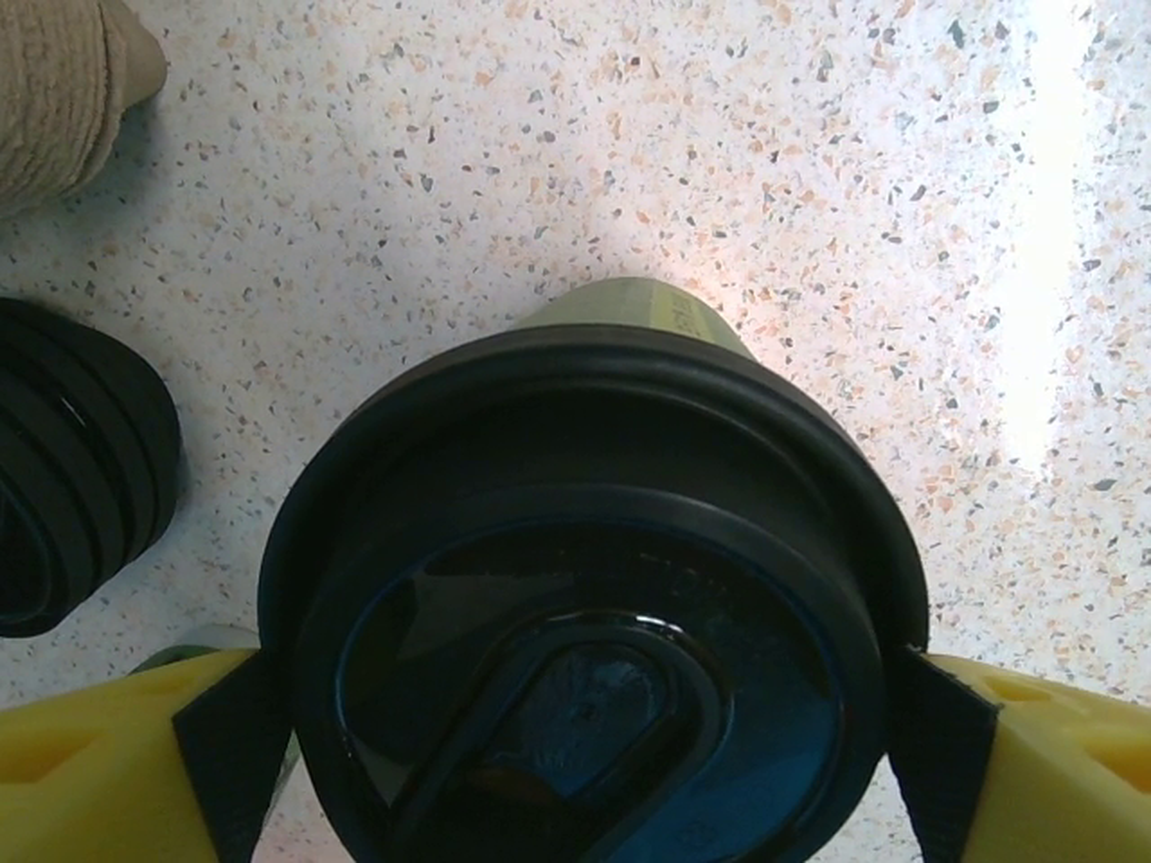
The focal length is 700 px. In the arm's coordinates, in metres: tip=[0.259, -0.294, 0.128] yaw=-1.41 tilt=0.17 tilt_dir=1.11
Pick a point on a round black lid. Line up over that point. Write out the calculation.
Round black lid: pixel (594, 610)
Spot straight below the gripper: (584, 687)
Offset right in the picture ≈ 0.002 m
Offset up in the picture ≈ 0.018 m
Picture right, in the arm's axes = (cos(yaw), sin(yaw)) = (cos(-1.41), sin(-1.41)) = (0.160, -0.987)
Picture up, in the arm's axes = (-sin(yaw), cos(yaw)) = (0.987, 0.160)
Move = offset right · picture right + offset up · picture up = 0.002 · (0.160, -0.987) + 0.018 · (0.987, 0.160) = (0.018, 0.001) m
Goal = tip + move = (0.259, -0.294) + (0.018, 0.001) = (0.277, -0.293) m
Distance to move = √(0.018² + 0.001²) = 0.018 m
Lined up already (within 0.02 m)? 0.018 < 0.02, so yes
